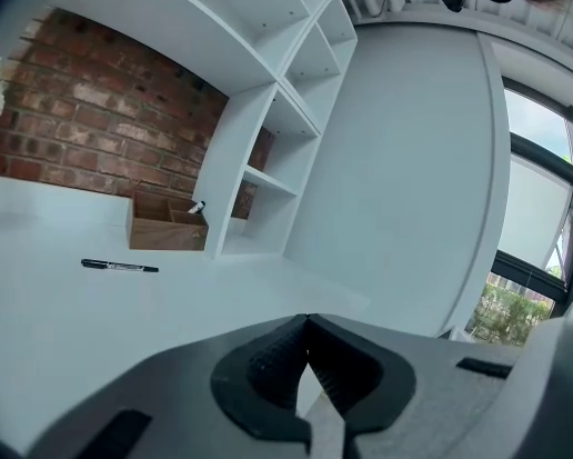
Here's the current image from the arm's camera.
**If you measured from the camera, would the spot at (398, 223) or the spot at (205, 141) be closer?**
the spot at (205, 141)

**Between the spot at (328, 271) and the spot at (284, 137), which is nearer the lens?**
the spot at (284, 137)

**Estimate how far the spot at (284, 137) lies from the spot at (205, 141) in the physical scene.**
32.4 centimetres

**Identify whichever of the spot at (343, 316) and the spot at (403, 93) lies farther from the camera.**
the spot at (403, 93)

